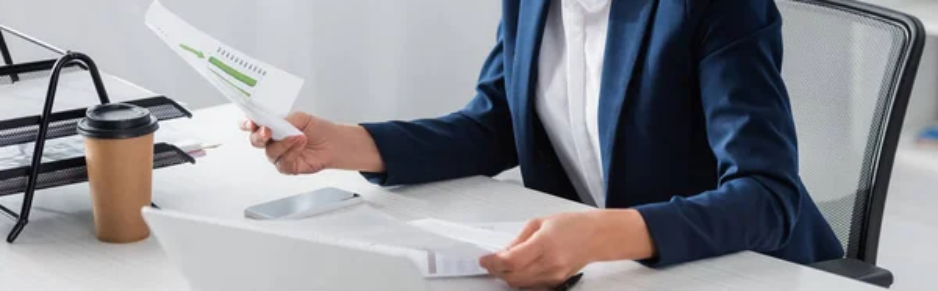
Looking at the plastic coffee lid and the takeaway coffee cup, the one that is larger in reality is the takeaway coffee cup.
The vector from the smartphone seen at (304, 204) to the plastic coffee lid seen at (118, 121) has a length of 0.24 m.
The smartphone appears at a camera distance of 2.27 m.
